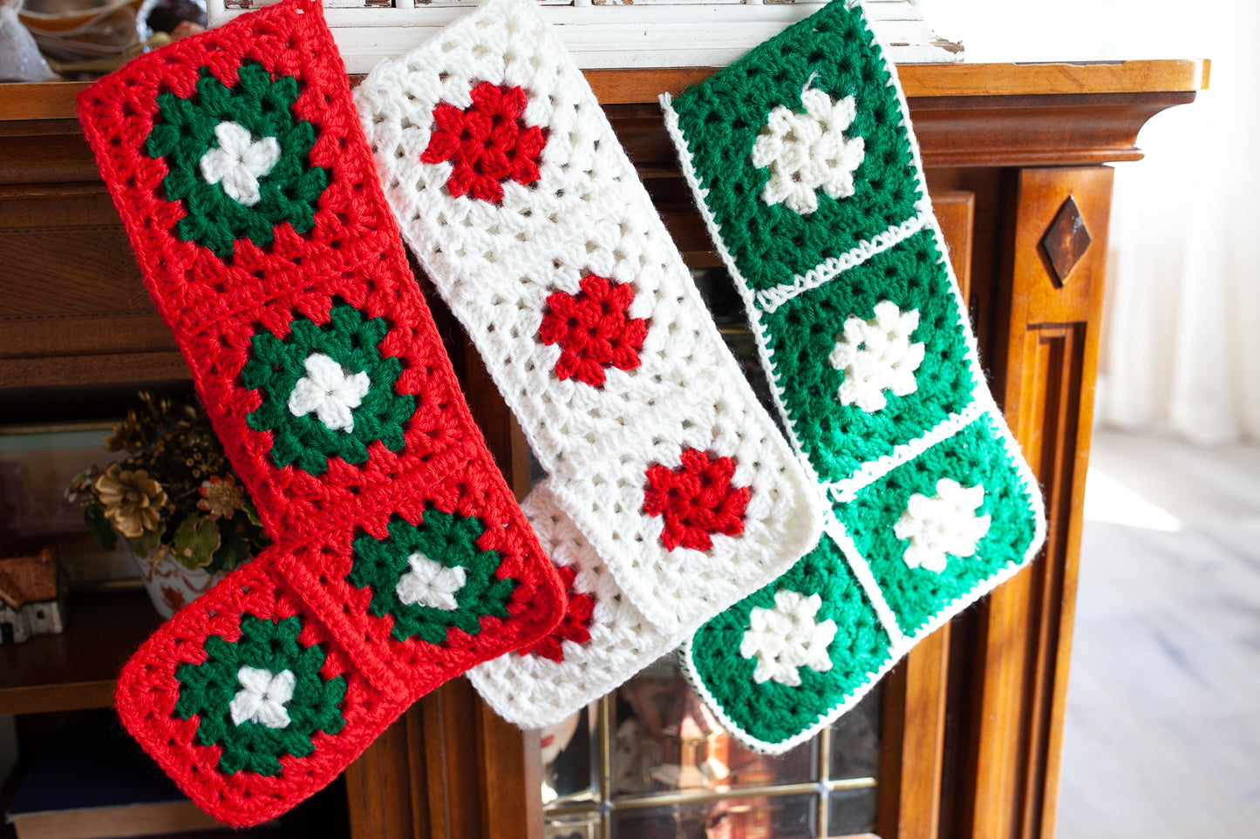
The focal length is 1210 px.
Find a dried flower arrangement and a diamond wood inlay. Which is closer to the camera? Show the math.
Dried flower arrangement: pixel (169, 491), depth ≈ 91.7 cm
Diamond wood inlay: pixel (1066, 240), depth ≈ 82.8 cm
Comparison: 82.8 < 91.7
Closer: diamond wood inlay
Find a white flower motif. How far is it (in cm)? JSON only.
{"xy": [809, 152], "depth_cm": 77.7}
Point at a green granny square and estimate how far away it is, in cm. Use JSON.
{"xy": [862, 361], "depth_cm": 80.6}
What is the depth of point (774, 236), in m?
0.782
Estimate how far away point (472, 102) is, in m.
0.744
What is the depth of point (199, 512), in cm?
90.8
